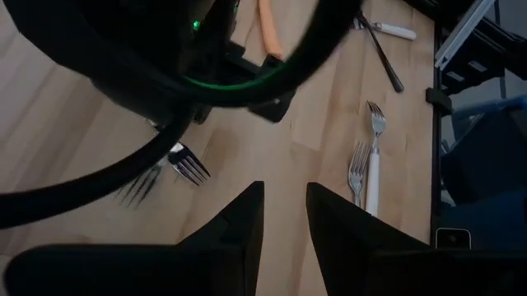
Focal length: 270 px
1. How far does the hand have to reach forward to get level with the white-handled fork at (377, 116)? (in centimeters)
28.4
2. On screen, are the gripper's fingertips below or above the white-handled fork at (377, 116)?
below
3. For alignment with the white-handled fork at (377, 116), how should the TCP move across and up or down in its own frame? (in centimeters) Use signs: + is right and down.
15.2, 2.9
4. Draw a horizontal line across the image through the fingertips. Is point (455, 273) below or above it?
below
